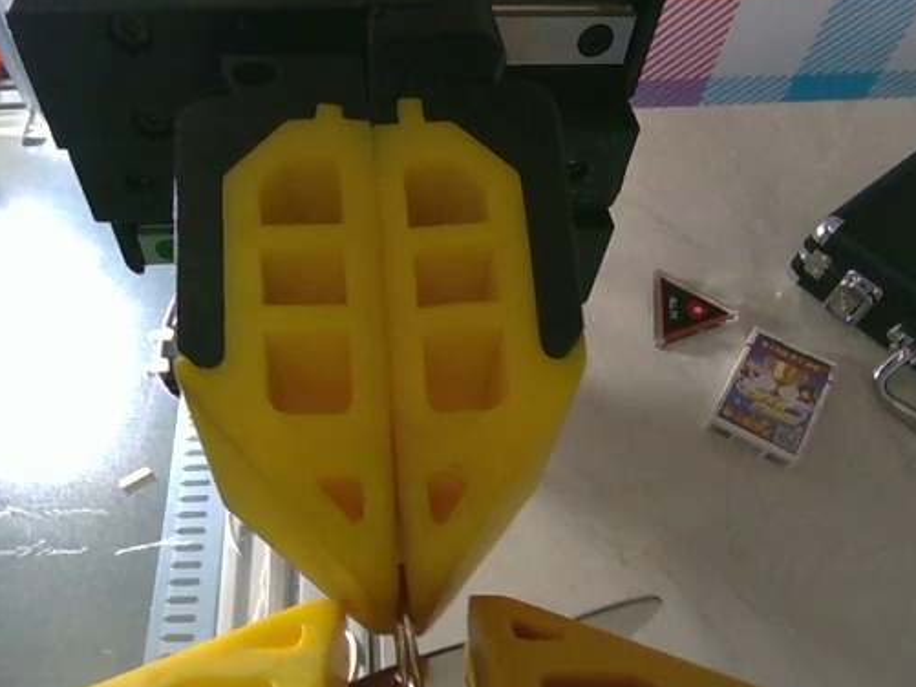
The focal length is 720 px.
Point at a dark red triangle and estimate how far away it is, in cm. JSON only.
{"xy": [686, 311], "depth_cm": 53.3}
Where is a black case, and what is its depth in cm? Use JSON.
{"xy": [898, 264], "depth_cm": 48.0}
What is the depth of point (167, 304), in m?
0.552
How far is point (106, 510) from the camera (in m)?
0.463
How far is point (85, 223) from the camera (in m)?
0.599
